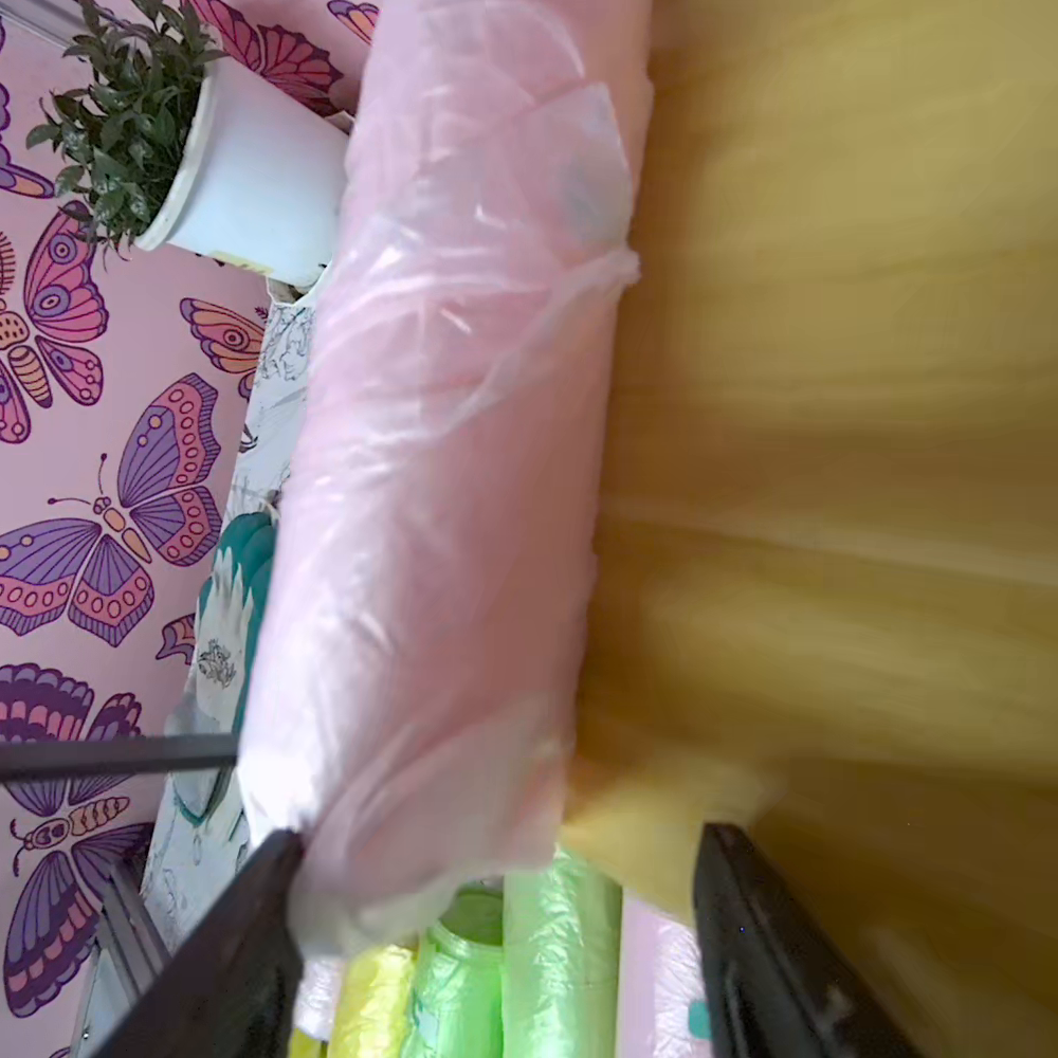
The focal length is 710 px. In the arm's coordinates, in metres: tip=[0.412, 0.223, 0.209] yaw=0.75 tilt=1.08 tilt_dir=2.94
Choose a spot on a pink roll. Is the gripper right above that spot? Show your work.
Pink roll: pixel (408, 727)
Spot straight below the gripper: (504, 872)
Offset right in the picture ≈ -0.003 m
Offset up in the picture ≈ 0.017 m
Picture right, in the arm's axes = (cos(yaw), sin(yaw)) = (cos(0.75), sin(0.75)) = (0.732, 0.682)
Picture up, in the arm's axes = (-sin(yaw), cos(yaw)) = (-0.682, 0.732)
Move = offset right · picture right + offset up · picture up = -0.003 · (0.732, 0.682) + 0.017 · (-0.682, 0.732) = (-0.014, 0.010) m
Target = tip + move = (0.412, 0.223) + (-0.014, 0.010) = (0.398, 0.233) m
Length of the move = √((-0.014)² + 0.010²) = 0.017 m
Lined up (within 0.02 m)? 0.017 < 0.02, so yes
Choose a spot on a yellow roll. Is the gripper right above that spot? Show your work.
Yellow roll: pixel (366, 1040)
Spot straight below the gripper: (504, 872)
Offset right in the picture ≈ -0.258 m
Offset up in the picture ≈ -0.112 m
Picture right, in the arm's axes = (cos(yaw), sin(yaw)) = (cos(0.75), sin(0.75)) = (0.732, 0.682)
Picture up, in the arm's axes = (-sin(yaw), cos(yaw)) = (-0.682, 0.732)
Move = offset right · picture right + offset up · picture up = -0.258 · (0.732, 0.682) + (-0.112) · (-0.682, 0.732) = (-0.112, -0.258) m
Target = tip + move = (0.412, 0.223) + (-0.112, -0.258) = (0.300, -0.035) m
Length of the move = √((-0.112)² + (-0.258)²) = 0.281 m
Lined up (within 0.02 m)? 0.281 ≥ 0.02, so no
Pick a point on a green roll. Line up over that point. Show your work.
Green roll: pixel (564, 904)
Spot straight below the gripper: (504, 872)
Offset right in the picture ≈ -0.135 m, ignoring height (the point only appears right of the landing spot because of the viewpoint)
Offset up in the picture ≈ -0.042 m
Picture right, in the arm's axes = (cos(yaw), sin(yaw)) = (cos(0.75), sin(0.75)) = (0.732, 0.682)
Picture up, in the arm's axes = (-sin(yaw), cos(yaw)) = (-0.682, 0.732)
Move = offset right · picture right + offset up · picture up = -0.135 · (0.732, 0.682) + (-0.042) · (-0.682, 0.732) = (-0.070, -0.123) m
Target = tip + move = (0.412, 0.223) + (-0.070, -0.123) = (0.342, 0.100) m
Length of the move = √((-0.070)² + (-0.123)²) = 0.142 m
Lined up before the move (within 0.02 m)? 0.142 ≥ 0.02, so no
